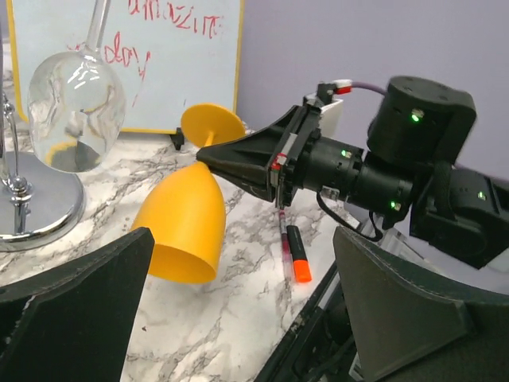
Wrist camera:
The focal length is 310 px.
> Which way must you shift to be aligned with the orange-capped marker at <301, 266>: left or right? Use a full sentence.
Horizontally, the orange-capped marker at <301, 266> is offset from the gripper to the right.
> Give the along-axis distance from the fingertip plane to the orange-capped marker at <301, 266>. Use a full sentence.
The forward offset of the orange-capped marker at <301, 266> from the gripper's fingertips along the approach axis is 15.5 centimeters.
